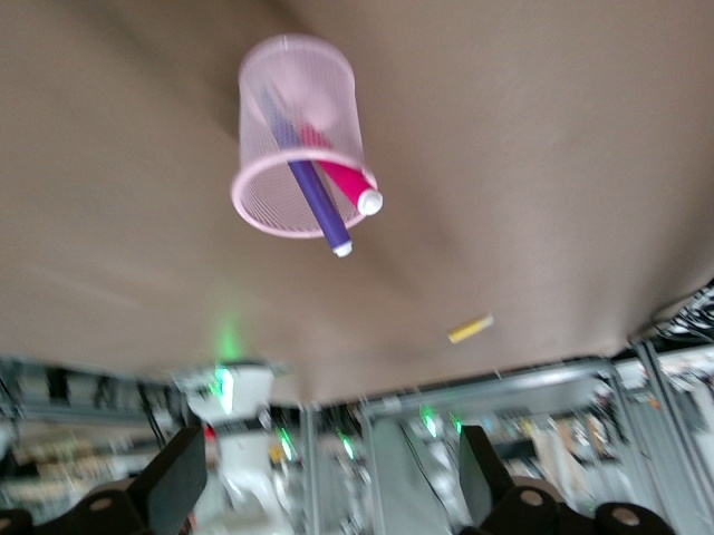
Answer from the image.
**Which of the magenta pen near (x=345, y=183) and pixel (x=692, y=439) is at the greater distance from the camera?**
pixel (x=692, y=439)

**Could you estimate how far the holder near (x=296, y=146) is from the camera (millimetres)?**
230 millimetres

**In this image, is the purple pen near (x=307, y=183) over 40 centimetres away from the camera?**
no

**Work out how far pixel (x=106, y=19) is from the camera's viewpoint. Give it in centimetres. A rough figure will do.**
25 centimetres

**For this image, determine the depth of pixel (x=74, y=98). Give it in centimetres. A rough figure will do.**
29 centimetres

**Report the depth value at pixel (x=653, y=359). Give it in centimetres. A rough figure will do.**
124 centimetres

